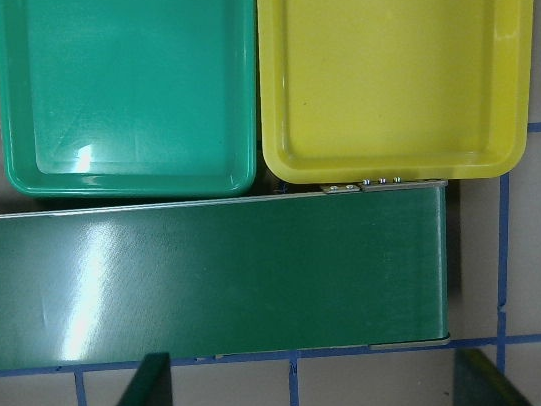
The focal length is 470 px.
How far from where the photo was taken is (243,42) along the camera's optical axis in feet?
1.478

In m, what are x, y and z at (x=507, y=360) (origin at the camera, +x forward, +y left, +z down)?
(0.537, -0.274, 0.182)

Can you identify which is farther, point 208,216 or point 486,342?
point 486,342

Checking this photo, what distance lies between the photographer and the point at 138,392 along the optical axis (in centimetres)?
12.2

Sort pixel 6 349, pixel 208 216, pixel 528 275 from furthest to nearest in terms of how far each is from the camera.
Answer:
pixel 528 275
pixel 6 349
pixel 208 216

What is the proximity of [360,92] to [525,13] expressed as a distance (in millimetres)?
171

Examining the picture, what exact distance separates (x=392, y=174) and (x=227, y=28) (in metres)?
0.223

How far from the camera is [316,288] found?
0.446 metres

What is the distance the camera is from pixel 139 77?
47.7 centimetres

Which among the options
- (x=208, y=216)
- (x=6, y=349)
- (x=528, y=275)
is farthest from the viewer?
(x=528, y=275)

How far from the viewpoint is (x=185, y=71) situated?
1.560ft

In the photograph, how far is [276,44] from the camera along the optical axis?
451 mm

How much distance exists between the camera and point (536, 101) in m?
0.482

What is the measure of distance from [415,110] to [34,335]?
444mm

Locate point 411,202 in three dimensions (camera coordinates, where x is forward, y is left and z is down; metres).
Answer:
(0.431, -0.131, 0.000)

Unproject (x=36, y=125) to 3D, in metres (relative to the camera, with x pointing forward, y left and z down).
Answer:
(0.485, 0.244, -0.081)

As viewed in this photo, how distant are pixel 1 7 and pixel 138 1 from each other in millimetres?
130

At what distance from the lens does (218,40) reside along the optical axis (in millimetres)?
470

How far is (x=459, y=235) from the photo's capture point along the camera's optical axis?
50.8cm

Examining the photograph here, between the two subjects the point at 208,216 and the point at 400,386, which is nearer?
the point at 208,216

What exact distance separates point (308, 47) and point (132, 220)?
0.245 meters

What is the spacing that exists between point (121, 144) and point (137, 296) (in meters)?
0.159

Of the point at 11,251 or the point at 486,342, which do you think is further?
the point at 486,342
